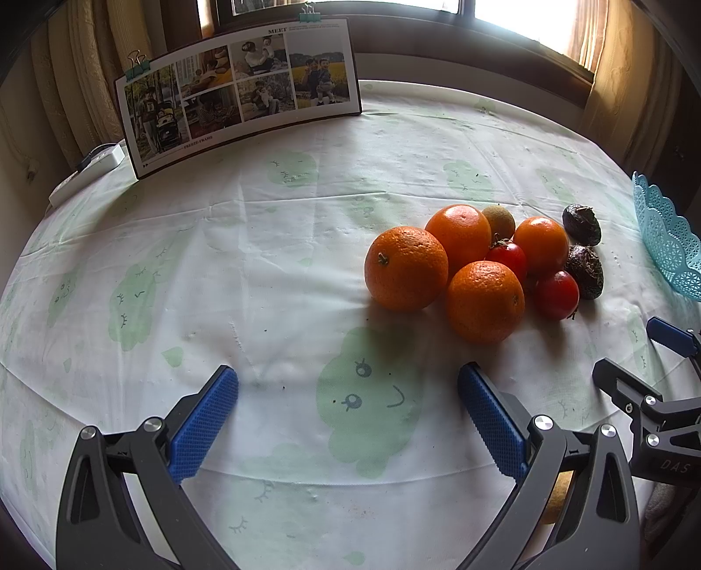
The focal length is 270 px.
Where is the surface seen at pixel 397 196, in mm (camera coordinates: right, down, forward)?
(37, -68, 185)

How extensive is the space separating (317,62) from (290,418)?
1.153 ft

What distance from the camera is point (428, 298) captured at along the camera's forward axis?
4.46 inches

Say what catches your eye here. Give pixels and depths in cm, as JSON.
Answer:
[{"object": "bench", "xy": [285, 272], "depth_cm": 14.6}]

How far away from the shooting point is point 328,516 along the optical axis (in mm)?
78

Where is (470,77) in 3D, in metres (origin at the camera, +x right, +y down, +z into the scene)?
(0.337, -0.578, 0.506)

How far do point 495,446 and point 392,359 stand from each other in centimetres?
6.0

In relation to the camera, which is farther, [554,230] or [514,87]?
[514,87]

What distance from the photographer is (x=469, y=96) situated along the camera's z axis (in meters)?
0.331

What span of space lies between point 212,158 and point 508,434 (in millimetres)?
320

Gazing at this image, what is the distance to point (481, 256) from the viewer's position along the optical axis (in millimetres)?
126

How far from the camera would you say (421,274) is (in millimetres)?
109

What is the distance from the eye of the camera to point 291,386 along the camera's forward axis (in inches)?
4.34

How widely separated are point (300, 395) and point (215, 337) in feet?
0.174

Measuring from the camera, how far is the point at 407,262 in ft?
0.357

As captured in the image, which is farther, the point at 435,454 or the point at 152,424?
the point at 435,454

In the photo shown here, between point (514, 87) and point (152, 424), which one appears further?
point (514, 87)

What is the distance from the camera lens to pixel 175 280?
14.5 centimetres
